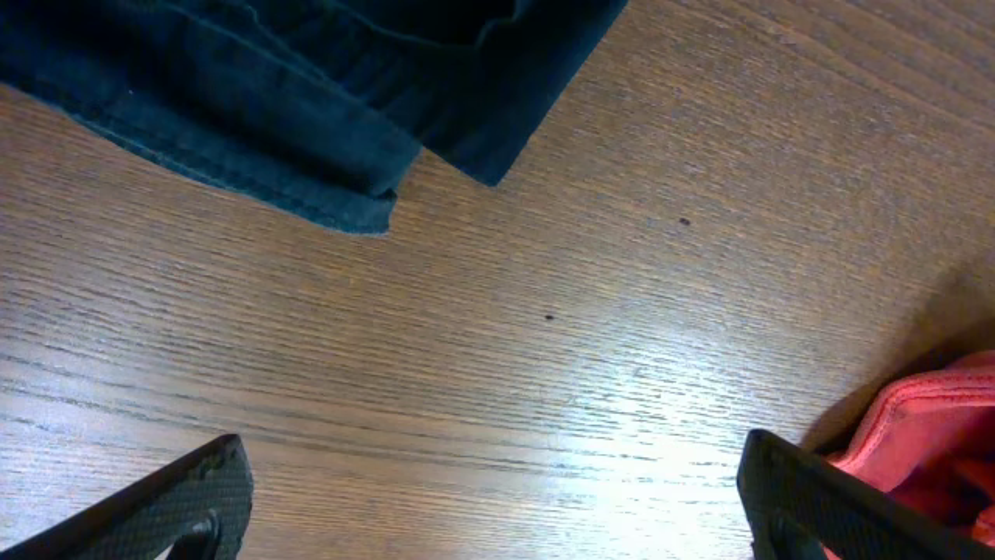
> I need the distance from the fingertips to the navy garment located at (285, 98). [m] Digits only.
0.082
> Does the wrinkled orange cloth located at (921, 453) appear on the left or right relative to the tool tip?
right
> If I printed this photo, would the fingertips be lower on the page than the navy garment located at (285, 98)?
yes
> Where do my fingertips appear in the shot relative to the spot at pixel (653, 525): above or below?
above
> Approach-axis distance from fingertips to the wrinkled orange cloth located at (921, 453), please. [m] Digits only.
0.099
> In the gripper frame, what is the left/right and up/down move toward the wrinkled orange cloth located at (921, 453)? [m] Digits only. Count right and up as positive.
0.192, -0.098
